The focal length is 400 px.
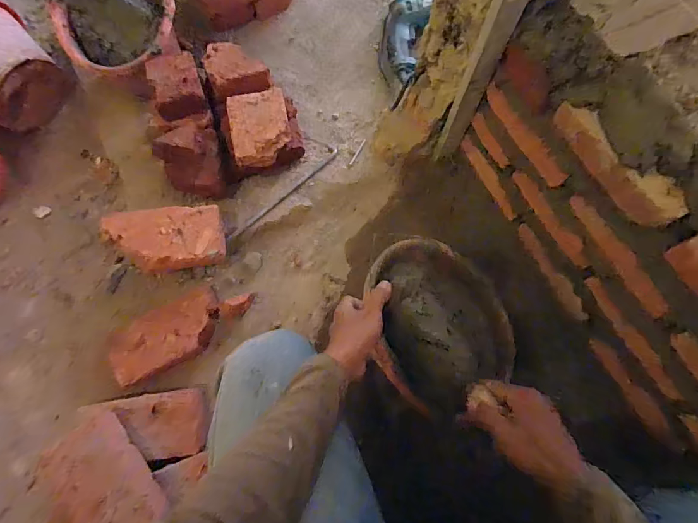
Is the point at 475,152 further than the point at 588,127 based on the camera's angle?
Yes

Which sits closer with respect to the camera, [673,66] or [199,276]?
[199,276]

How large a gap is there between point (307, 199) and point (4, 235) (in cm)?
61.5

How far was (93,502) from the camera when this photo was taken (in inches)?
23.03

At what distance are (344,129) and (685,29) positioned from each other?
2.327ft

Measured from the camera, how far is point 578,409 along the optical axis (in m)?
0.702

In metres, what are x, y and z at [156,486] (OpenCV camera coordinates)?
(-0.299, 0.350, 0.633)

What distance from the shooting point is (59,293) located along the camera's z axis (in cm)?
77.2

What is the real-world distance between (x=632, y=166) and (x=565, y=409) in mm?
447

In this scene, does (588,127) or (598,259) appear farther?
(598,259)

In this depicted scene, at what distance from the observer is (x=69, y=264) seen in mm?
779

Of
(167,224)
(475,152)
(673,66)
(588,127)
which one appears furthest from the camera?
(673,66)

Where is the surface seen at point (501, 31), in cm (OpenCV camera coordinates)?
(19.8, -30.1, 51.6)

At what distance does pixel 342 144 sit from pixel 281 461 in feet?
2.048

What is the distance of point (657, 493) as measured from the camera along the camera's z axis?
1.621 ft

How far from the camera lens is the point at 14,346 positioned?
740mm

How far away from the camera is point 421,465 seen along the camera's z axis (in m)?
0.697

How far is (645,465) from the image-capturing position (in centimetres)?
64.0

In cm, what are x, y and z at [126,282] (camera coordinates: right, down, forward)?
(-42.4, 4.0, 75.8)

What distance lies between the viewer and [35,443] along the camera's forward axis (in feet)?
2.313

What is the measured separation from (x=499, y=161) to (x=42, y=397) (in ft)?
3.000

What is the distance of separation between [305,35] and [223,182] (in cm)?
44.3

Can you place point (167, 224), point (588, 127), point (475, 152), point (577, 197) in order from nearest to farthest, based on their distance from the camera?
point (588, 127) < point (577, 197) < point (167, 224) < point (475, 152)
